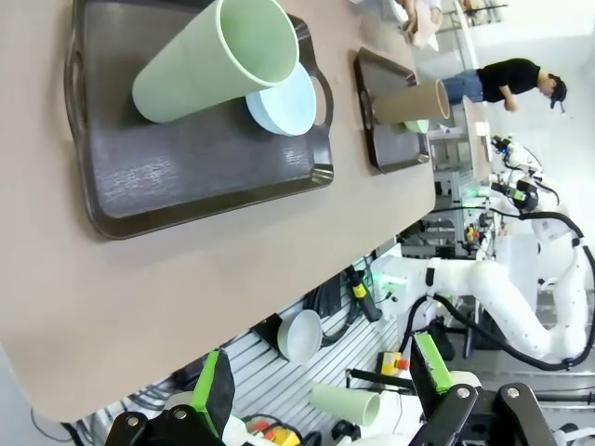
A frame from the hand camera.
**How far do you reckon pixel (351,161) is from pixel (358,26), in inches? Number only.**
14.2

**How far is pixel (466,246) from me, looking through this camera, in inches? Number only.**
89.1

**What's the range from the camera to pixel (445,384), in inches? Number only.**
3.6

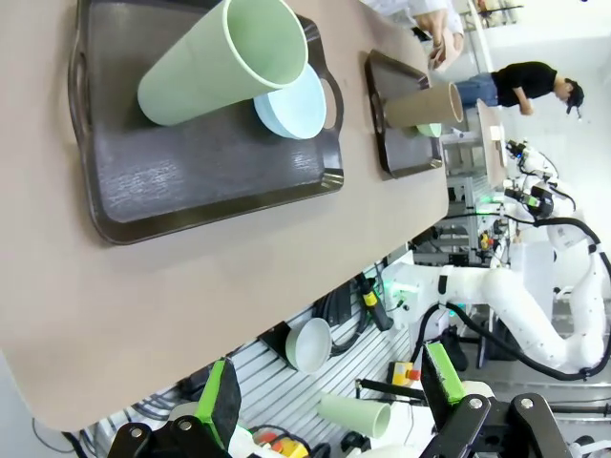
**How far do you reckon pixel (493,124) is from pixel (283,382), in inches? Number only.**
93.6

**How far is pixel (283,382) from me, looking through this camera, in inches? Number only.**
26.8

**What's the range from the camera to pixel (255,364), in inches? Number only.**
24.3

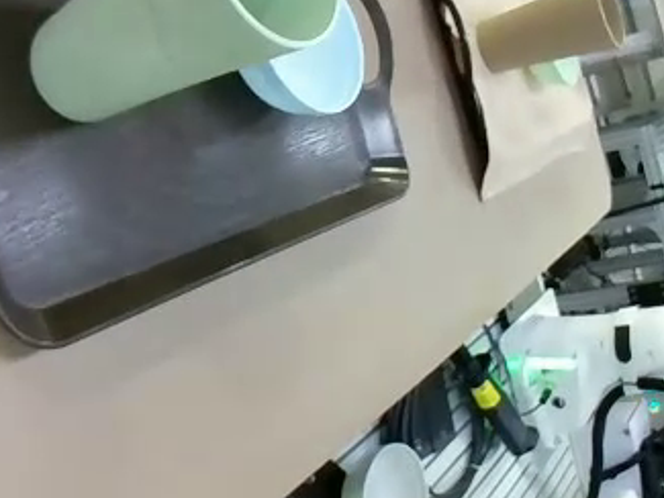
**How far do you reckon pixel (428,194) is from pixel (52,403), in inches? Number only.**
17.1

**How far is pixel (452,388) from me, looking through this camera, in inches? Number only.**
37.8

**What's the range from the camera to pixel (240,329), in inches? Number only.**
19.2

